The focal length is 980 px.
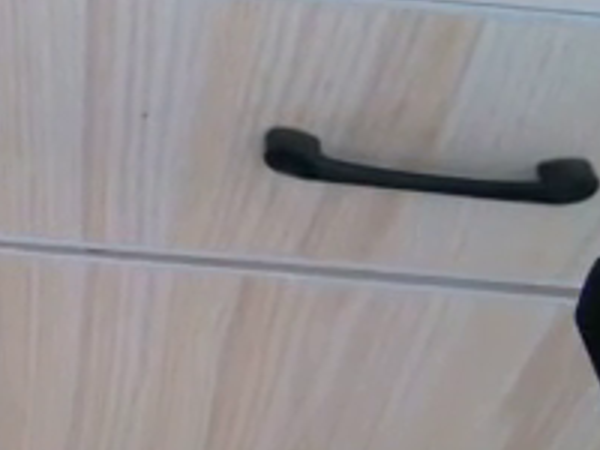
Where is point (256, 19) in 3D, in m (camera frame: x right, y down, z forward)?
(-0.016, -0.069, 0.352)

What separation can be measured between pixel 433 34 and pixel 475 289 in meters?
0.134

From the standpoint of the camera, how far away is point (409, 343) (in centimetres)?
48.1

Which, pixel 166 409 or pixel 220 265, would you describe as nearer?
pixel 220 265

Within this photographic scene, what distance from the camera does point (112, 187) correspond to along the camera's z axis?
396 millimetres

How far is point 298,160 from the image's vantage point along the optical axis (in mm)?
380

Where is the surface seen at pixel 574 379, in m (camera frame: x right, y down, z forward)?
(0.130, 0.076, 0.510)

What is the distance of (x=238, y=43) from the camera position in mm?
357

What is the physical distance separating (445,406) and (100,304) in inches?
7.29

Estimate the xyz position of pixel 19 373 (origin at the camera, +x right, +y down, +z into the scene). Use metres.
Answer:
(-0.135, 0.072, 0.470)

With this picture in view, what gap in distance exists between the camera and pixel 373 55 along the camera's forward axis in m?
0.369

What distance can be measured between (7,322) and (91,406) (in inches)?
2.90

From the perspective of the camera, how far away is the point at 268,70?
14.44 inches

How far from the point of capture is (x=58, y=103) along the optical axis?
1.195 ft

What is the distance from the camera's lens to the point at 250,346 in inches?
18.52

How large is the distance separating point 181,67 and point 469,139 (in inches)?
4.48

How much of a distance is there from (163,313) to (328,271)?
0.076 m

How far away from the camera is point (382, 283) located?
450 mm

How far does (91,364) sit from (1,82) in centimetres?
16.4
